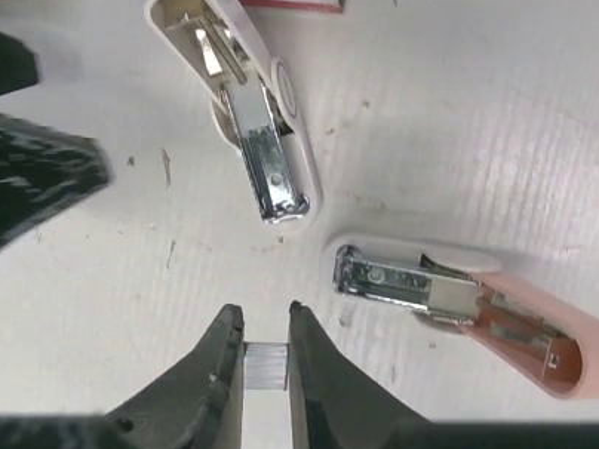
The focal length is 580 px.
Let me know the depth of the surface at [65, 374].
About 27.2 cm from the camera.
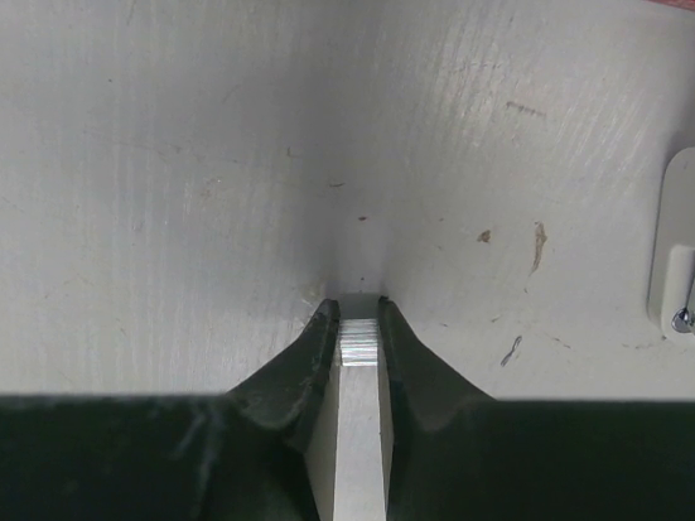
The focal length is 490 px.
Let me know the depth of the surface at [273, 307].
About 15.2 cm from the camera.
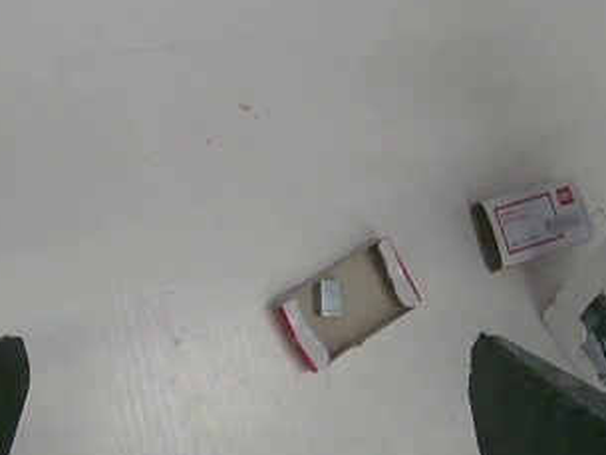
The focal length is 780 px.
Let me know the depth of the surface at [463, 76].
About 45.6 cm from the camera.
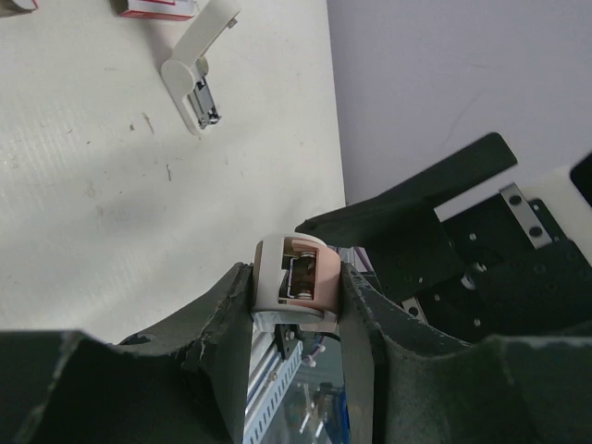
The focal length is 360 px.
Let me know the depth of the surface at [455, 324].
About 20.8 cm from the camera.
